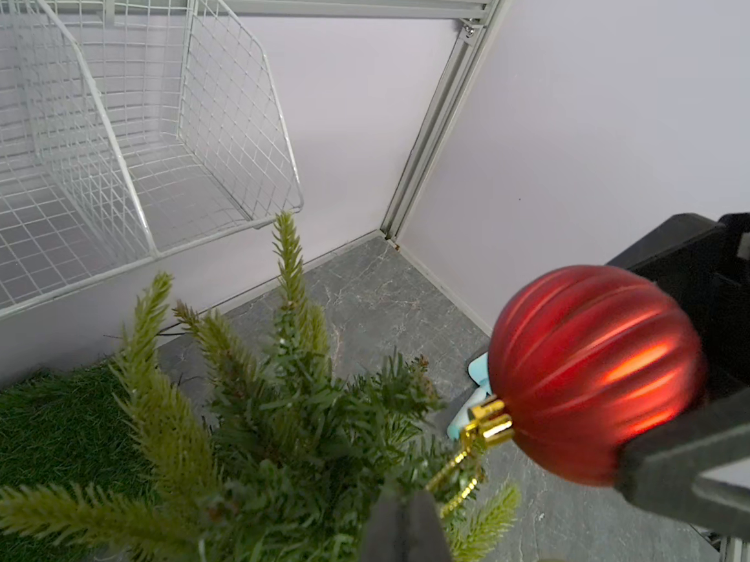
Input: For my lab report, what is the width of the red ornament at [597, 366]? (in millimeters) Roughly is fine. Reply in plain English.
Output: My estimate is 51 mm.
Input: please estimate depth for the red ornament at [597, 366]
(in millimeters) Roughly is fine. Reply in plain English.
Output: It's roughly 99 mm from the lens.
